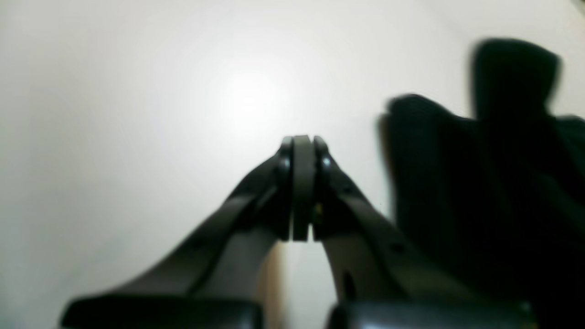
Could you work out the distance between the shirt located at (x=480, y=192) and the spot at (x=316, y=273)?
15.3 cm
If I'm looking through this camera, how far away is the shirt located at (x=480, y=192)?
20.4 cm
If you stretched a string from the spot at (x=256, y=82) straight to the spot at (x=377, y=112), how long would it be?
10.2 cm
What's the z-distance of the spot at (x=20, y=88) from the camera?
15.2 cm
What's farther from the viewpoint: the spot at (x=316, y=273) or the spot at (x=320, y=84)?
the spot at (x=320, y=84)
Give me the direct distance from the spot at (x=113, y=58) to the spot at (x=320, y=84).
15.1 cm
How far away from the viewer does the spot at (x=174, y=27) sit?
18.7 cm
Tell me the distance from the viewpoint to the spot at (x=377, y=112).
20.8 cm
